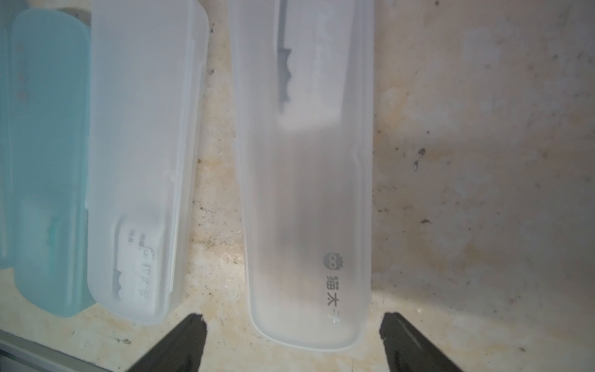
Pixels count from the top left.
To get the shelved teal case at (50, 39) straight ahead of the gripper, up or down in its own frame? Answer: up
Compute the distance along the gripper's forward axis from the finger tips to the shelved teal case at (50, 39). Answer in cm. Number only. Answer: 10.2
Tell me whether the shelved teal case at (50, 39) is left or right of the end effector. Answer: left
